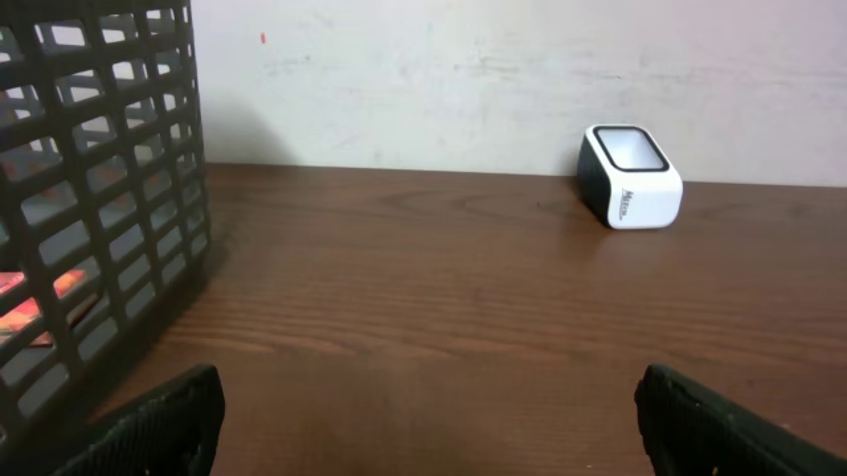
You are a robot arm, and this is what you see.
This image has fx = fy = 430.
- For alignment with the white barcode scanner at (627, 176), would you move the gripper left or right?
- right
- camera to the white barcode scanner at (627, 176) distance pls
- 46.7 cm
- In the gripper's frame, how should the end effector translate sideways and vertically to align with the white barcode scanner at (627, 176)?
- right 21.9 cm / down 7.2 cm
